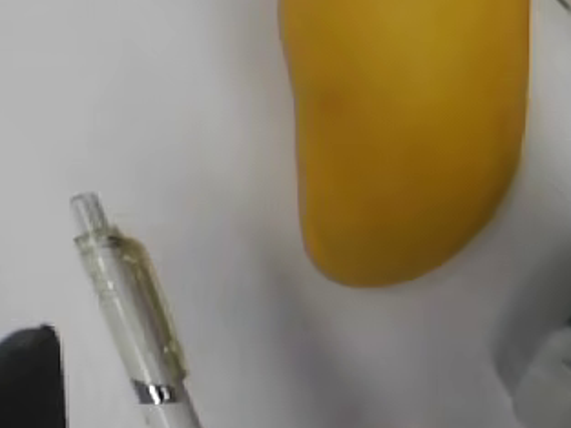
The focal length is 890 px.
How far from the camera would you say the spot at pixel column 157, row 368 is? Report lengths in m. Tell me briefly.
The spot at pixel column 157, row 368 sits about 0.250m away.

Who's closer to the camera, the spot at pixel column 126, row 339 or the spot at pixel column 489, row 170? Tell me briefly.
The spot at pixel column 489, row 170 is closer to the camera.

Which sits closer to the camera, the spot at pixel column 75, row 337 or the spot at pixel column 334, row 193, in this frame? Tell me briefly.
Pretty sure it's the spot at pixel column 334, row 193.

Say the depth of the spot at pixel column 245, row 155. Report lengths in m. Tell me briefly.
The depth is 0.258m.

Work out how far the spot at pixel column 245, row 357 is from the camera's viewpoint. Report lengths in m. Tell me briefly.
The camera is 0.259m from the spot at pixel column 245, row 357.

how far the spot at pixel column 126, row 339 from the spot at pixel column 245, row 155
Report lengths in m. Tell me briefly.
About 0.061m apart.

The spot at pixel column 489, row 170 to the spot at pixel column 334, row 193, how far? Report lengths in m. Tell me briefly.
About 0.038m apart.

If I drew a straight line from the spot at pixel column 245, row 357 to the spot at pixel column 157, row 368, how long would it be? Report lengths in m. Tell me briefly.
I'd say 0.025m.

